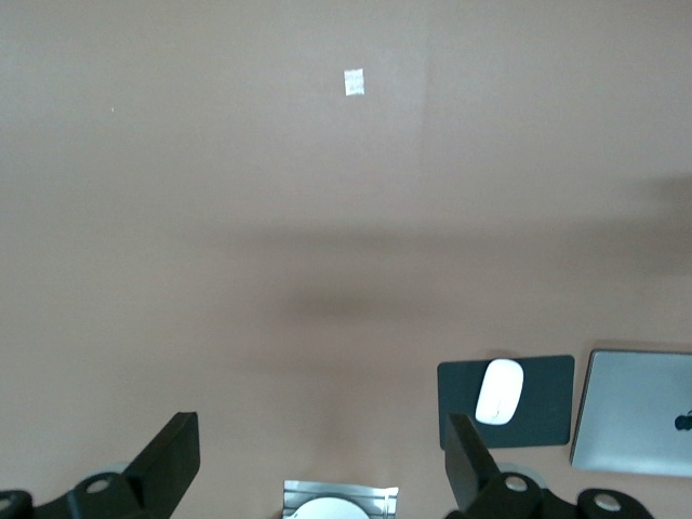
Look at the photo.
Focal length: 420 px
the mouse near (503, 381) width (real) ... 60 millimeters
